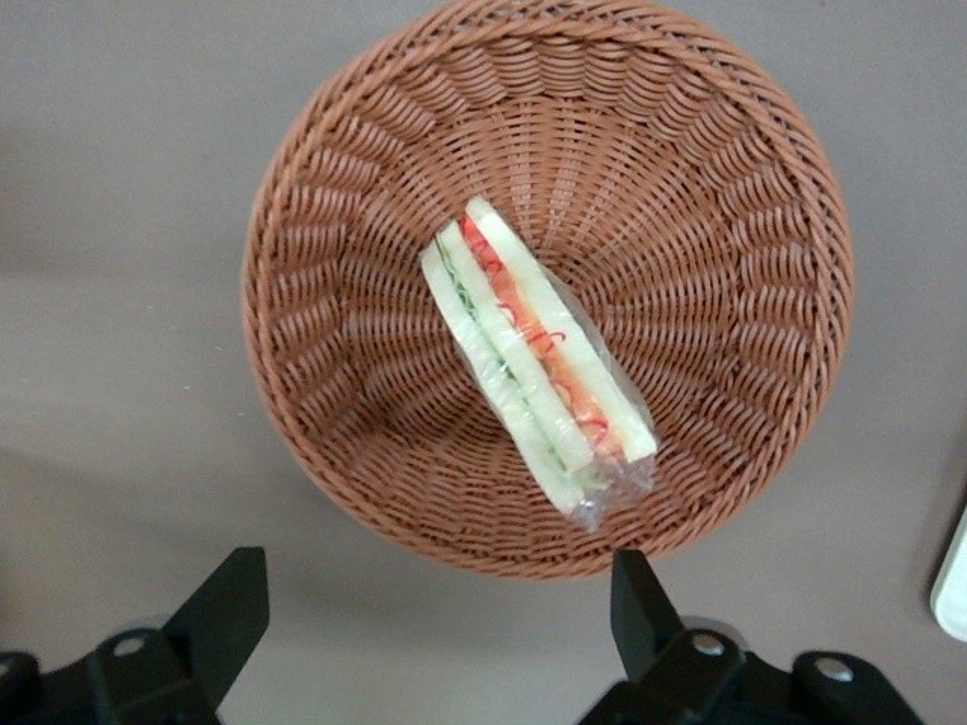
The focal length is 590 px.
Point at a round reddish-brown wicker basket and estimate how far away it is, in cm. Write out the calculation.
Location: (334, 225)
Endpoints: (244, 290), (852, 290)
Size in pixels = 852 - 244 = 608 px
True size ~ 28.6 cm
Depth = focal length * true size / size in pixels = 590 * 28.6 / 608 = 27.8 cm
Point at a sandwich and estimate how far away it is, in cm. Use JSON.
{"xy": [537, 355], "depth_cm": 24.8}
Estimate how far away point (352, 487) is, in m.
0.324
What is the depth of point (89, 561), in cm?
41.4
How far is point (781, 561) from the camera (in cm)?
38.9
